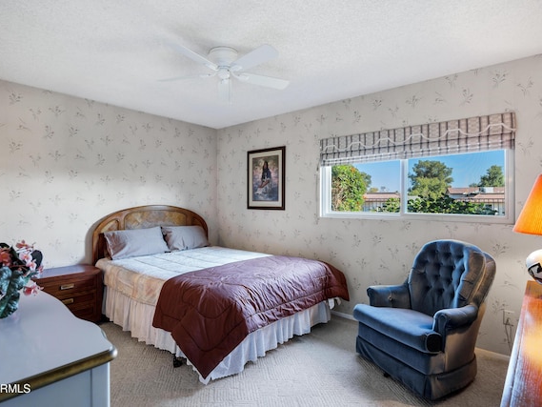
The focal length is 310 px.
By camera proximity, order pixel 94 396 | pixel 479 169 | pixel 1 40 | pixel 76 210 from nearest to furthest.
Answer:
1. pixel 94 396
2. pixel 1 40
3. pixel 479 169
4. pixel 76 210

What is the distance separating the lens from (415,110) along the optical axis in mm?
3088

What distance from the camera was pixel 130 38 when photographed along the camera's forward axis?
2.22 meters

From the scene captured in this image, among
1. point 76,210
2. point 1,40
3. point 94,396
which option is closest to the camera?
point 94,396

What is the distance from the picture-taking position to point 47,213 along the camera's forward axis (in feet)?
10.9

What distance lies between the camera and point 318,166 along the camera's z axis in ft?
12.5

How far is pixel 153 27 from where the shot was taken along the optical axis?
2078 mm

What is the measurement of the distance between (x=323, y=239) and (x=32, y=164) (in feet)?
10.7

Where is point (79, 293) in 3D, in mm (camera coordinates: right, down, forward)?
(-1941, 908, 3145)

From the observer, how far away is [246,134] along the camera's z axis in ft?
15.2

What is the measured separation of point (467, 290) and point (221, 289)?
1797 mm

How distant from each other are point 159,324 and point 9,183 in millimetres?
2141

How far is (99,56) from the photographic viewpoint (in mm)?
2515

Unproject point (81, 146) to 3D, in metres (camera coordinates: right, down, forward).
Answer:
(-2.18, -0.66, 3.56)

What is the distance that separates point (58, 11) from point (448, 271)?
332 centimetres

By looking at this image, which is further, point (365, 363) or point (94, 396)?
point (365, 363)

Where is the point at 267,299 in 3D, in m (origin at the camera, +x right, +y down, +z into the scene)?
(-0.03, 0.79, 2.55)

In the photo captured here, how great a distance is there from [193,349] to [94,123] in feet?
9.50

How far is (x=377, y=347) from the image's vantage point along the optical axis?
240cm

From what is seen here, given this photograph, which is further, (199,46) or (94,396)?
(199,46)

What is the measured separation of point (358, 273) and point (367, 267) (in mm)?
125

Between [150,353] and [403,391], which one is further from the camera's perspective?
[150,353]

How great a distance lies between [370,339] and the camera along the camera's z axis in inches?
97.5
